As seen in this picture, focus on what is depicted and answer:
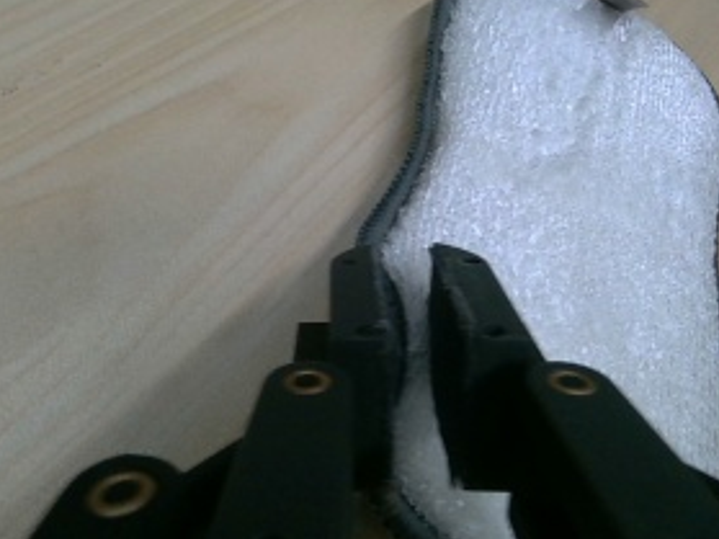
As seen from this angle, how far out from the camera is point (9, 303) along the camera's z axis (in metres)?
0.112

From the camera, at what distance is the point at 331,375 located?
2.79 inches

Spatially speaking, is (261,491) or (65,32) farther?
(65,32)

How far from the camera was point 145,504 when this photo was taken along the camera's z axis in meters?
0.054

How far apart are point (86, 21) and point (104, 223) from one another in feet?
0.199

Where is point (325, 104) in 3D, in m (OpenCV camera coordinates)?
(-0.009, -0.045, 0.150)

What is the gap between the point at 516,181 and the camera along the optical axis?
133 mm

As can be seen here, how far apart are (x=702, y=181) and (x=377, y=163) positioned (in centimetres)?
8.9

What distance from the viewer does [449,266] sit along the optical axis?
0.095m

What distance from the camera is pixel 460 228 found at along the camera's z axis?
0.121m

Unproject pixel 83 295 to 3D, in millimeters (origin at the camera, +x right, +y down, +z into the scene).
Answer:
(-57, 5, 116)

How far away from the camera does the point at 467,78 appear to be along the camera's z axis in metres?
0.150

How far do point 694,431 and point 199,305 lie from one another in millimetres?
103

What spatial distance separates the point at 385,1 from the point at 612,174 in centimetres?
8.7

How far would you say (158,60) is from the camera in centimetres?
14.4

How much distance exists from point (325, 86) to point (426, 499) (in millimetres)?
109

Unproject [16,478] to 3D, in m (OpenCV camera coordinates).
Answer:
(-0.062, 0.038, 0.101)

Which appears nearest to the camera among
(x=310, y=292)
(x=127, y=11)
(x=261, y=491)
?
(x=261, y=491)

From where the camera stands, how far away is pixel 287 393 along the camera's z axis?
6.7 centimetres

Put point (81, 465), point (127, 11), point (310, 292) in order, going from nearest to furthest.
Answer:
point (81, 465) → point (310, 292) → point (127, 11)

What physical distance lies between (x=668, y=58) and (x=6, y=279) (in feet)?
0.615

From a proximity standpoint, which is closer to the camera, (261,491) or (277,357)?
(261,491)
